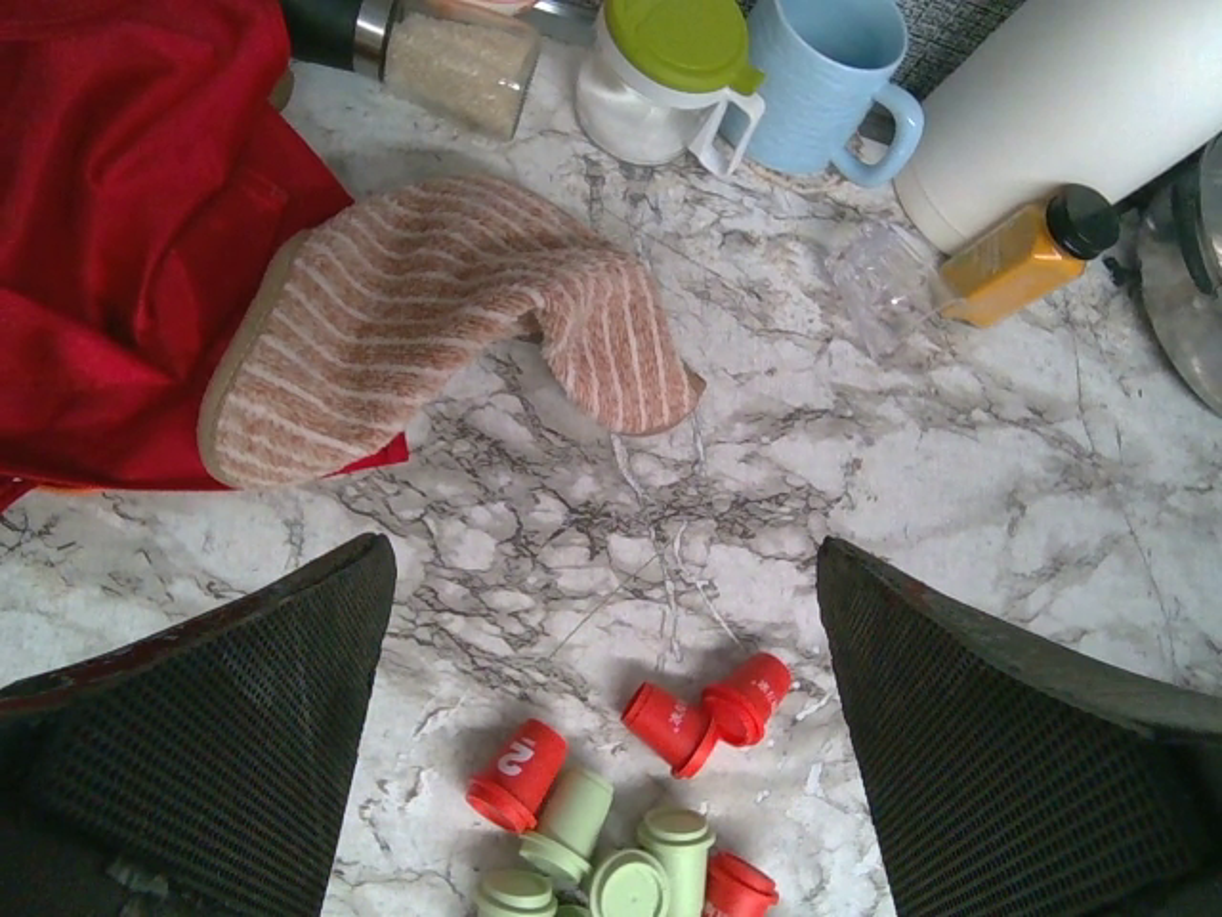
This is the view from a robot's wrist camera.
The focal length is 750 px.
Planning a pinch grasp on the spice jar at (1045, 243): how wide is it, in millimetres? Roughly 53 millimetres.
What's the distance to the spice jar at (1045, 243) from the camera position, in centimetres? Roughly 44.3 centimetres.
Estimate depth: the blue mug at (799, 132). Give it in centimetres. Roughly 46.3 centimetres.
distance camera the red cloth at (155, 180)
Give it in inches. Roughly 12.5 inches.
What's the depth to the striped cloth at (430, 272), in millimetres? Roughly 342 millimetres.
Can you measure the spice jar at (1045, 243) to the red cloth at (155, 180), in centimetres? Roughly 47.2 centimetres.
